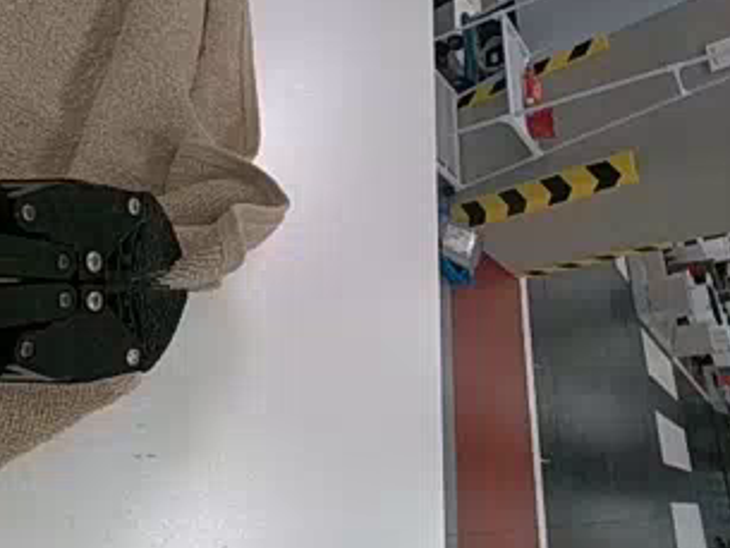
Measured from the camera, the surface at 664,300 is 618cm away.
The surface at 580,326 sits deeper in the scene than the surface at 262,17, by 358cm.
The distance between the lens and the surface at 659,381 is 639cm.
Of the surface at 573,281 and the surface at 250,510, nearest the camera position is the surface at 250,510.
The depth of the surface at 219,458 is 26cm.
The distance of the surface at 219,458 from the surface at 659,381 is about 727cm.
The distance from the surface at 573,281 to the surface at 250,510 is 414cm.
